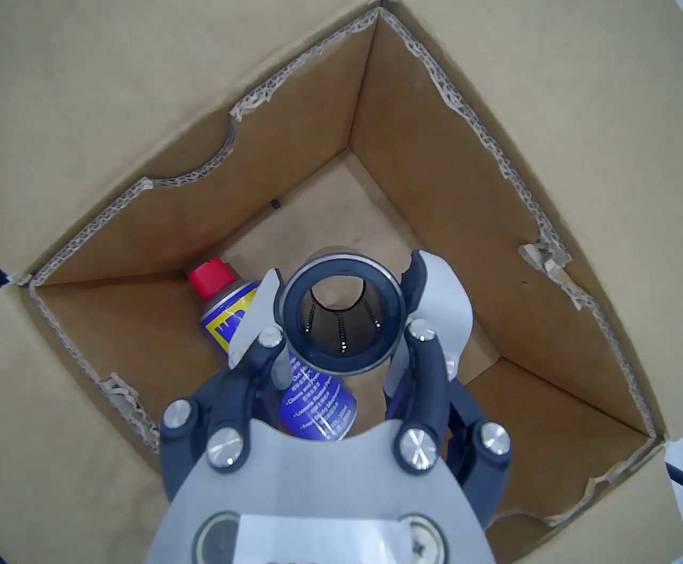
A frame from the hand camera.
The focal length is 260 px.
Input: Tell me the distance from the viewpoint to the box @ column 442, row 188.
Output: ~0.176 m
Input: Which object lies further away from the lens, the spot at pixel column 217, row 460 or the hollow metal cylinder @ column 341, row 366?
Output: The hollow metal cylinder @ column 341, row 366
Input: Is the spot at pixel column 500, row 91 more distant from the camera than 0.044 m?
Output: Yes
Input: Compute the depth of the spot at pixel column 500, row 49 in camera coordinates.
Output: ~0.106 m
Input: Between the box @ column 442, row 188 and the spot at pixel column 355, row 315, what's the distance?
Output: ~0.112 m
Input: Between the spot at pixel column 564, row 76 and the spot at pixel column 549, row 509, which is nearer the lens?
Output: The spot at pixel column 564, row 76
Input: How far is the spot at pixel column 355, row 315 from me, looking through this camera?
Output: ~0.139 m
